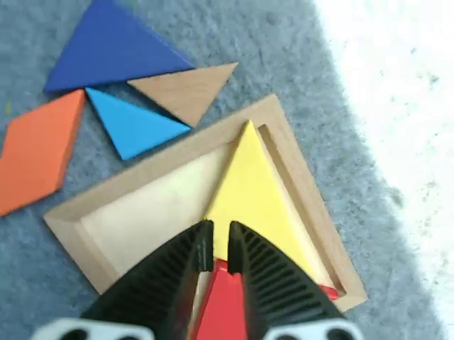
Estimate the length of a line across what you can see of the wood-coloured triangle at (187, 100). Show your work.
Real span ≈ 2.4 cm
Edge pixels: (182, 71), (192, 126)
Apparent span = √((192 − 182)² + (126 − 71)²) = 56 px
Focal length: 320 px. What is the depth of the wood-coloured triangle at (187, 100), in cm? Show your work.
Distance = focal length × real span ÷ apparent span = 320 × 2.4 ÷ 56 = 13.7 cm
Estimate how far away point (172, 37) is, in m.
0.14
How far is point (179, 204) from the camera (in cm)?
16.0
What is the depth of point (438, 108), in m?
0.16
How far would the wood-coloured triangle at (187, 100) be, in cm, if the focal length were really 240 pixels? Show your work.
Distance = focal length × real span ÷ apparent span = 240 × 2.4 ÷ 56 = 10.3 cm
